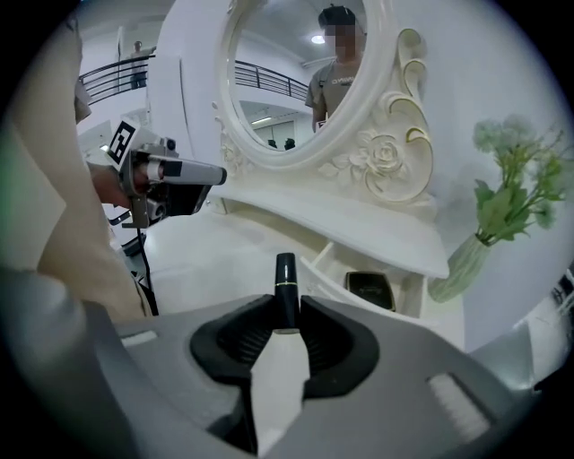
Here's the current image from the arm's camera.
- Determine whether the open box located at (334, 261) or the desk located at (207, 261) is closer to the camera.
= open box
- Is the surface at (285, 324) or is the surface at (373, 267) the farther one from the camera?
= surface at (373, 267)
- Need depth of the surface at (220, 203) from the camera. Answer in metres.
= 0.451
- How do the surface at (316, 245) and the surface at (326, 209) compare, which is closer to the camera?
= surface at (326, 209)
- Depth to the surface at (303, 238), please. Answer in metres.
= 0.329
